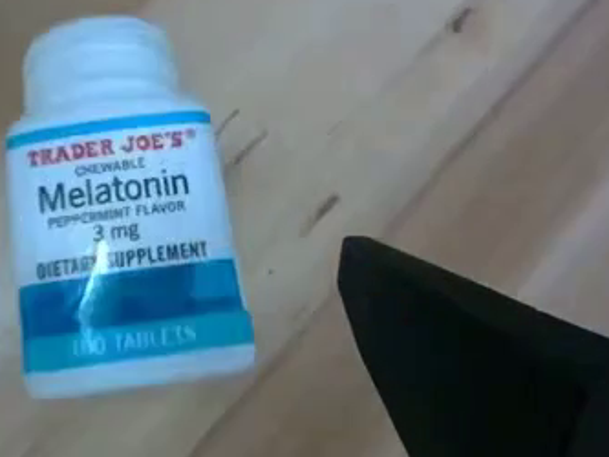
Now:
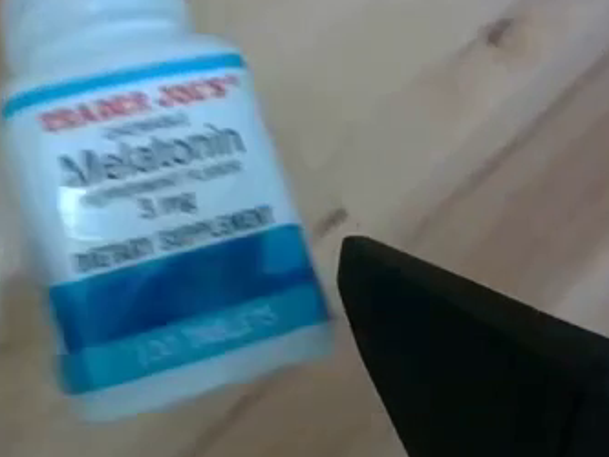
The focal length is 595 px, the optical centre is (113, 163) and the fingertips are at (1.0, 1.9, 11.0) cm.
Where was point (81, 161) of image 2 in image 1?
[52, 192]
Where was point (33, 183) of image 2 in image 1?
[17, 206]
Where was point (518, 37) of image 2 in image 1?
[480, 21]
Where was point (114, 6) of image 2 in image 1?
[100, 69]
